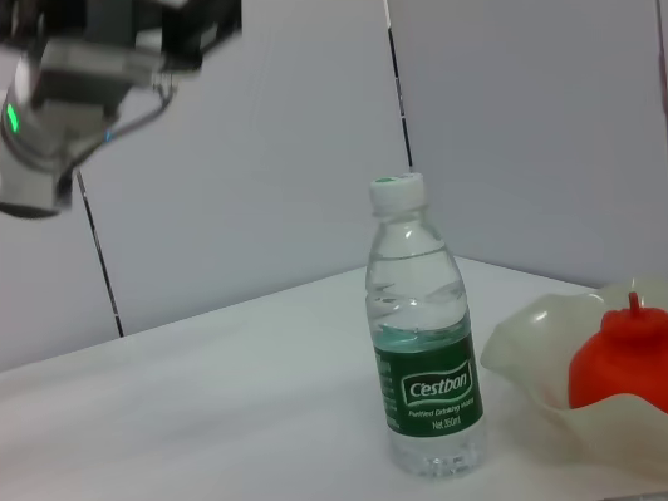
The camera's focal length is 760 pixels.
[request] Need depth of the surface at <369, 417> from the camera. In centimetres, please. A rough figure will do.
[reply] 55 centimetres
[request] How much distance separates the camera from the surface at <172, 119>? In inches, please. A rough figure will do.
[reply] 34 inches
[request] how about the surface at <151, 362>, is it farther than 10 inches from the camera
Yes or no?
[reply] yes
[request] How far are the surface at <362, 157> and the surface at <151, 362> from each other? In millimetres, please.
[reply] 376 millimetres
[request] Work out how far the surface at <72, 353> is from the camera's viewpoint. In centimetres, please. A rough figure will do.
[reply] 85 centimetres
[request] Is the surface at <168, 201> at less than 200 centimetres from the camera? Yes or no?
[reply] yes
